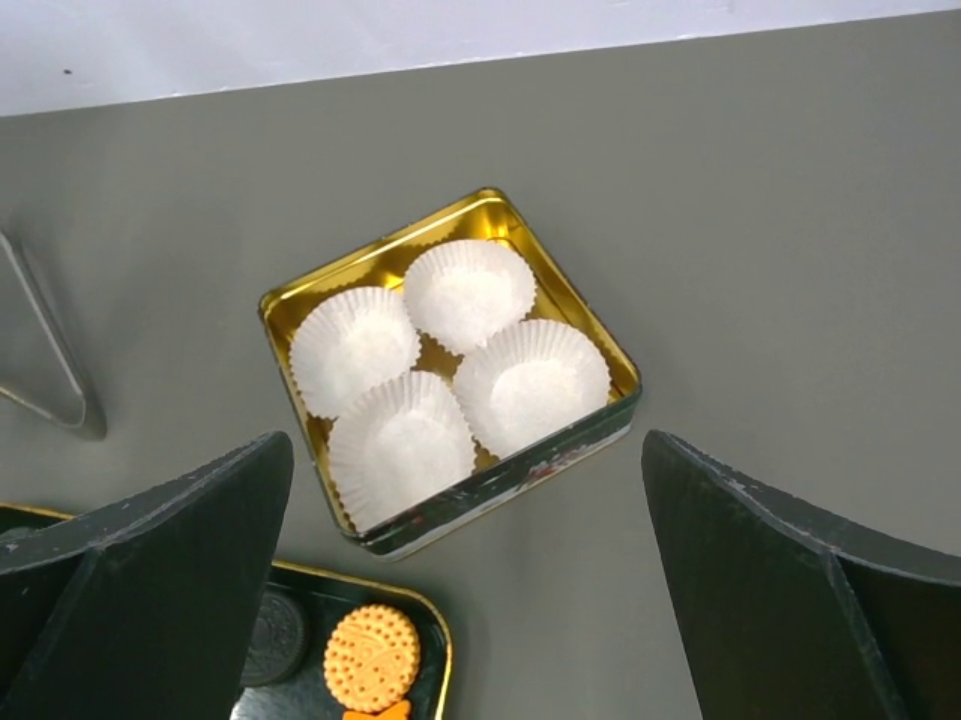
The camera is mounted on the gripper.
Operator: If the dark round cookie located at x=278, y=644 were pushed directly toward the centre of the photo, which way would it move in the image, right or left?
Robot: right
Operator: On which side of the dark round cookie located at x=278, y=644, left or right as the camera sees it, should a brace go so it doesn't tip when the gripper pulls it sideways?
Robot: right
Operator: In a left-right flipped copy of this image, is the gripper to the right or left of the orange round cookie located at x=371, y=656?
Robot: left
